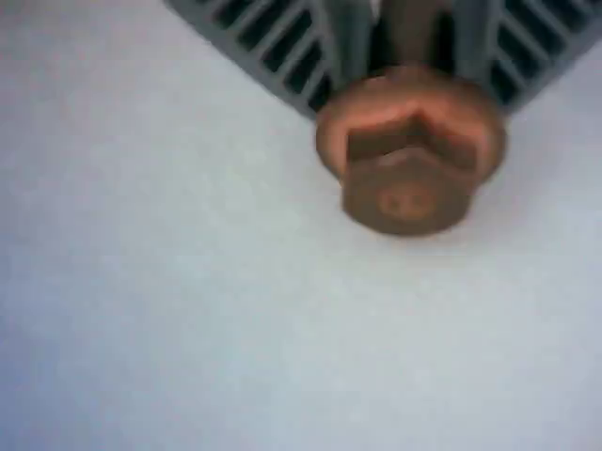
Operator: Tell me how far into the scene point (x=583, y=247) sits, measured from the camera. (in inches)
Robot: about 5.8 in
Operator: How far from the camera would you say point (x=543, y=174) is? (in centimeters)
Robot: about 13.7 cm
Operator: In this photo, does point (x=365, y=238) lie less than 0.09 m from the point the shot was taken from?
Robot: no
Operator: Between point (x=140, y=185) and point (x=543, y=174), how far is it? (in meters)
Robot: about 0.131 m
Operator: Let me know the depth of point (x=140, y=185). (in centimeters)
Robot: about 14.2 cm
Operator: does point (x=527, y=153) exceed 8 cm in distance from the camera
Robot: yes
